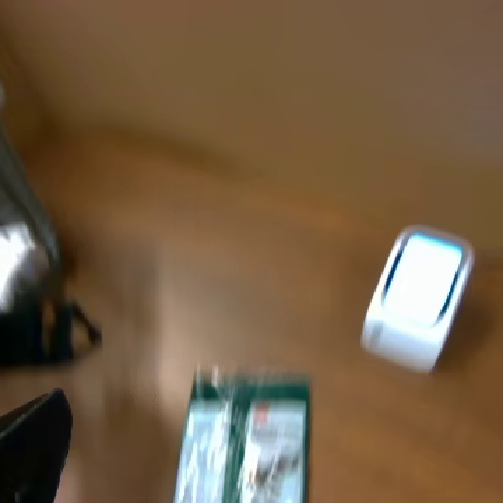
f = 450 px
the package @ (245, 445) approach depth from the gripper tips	29 cm
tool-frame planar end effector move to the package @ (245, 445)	5 cm to the left and 33 cm down
